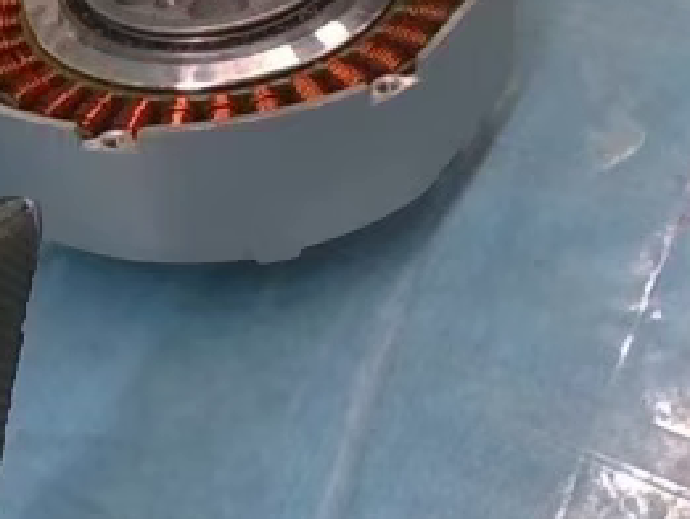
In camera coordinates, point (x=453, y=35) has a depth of 12.7 cm.
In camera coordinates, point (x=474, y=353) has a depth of 13.0 cm.
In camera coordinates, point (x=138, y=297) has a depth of 13.8 cm.
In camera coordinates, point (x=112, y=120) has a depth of 12.4 cm.
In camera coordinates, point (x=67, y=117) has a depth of 12.4 cm.
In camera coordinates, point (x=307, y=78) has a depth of 12.7 cm.
